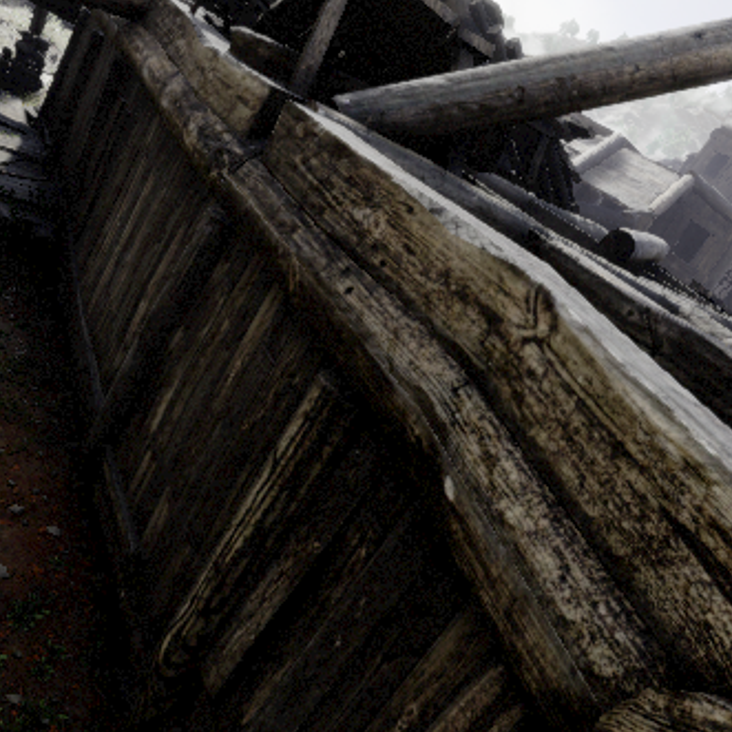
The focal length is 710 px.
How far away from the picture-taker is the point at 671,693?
164 centimetres

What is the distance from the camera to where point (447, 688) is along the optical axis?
2305 millimetres

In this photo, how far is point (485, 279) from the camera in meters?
2.81

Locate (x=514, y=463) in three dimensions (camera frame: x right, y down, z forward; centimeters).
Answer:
(47, 33, 235)

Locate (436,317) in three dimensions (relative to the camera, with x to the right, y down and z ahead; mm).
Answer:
(270, -180, 2961)

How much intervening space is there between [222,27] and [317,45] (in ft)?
12.1

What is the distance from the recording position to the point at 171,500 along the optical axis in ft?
14.6

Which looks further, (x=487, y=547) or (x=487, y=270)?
(x=487, y=270)

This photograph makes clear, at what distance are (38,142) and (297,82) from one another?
8.42 metres

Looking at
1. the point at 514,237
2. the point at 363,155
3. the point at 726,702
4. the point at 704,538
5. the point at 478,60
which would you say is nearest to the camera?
the point at 726,702

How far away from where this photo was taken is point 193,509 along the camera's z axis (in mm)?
4172

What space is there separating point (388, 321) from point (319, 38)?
143 inches

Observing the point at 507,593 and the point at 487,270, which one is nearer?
the point at 507,593

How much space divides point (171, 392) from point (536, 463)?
125 inches

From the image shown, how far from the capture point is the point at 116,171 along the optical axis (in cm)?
792

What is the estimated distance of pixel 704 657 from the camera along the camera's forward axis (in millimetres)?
1712

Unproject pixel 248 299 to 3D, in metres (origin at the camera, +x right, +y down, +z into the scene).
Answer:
(-0.74, -0.39, 4.39)

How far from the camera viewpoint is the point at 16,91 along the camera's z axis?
15813 mm

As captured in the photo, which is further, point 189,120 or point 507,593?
point 189,120

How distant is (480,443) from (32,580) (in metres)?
3.49

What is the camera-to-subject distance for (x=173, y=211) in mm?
6049

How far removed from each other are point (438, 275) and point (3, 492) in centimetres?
382

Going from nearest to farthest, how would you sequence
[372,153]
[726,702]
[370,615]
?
[726,702] < [370,615] < [372,153]
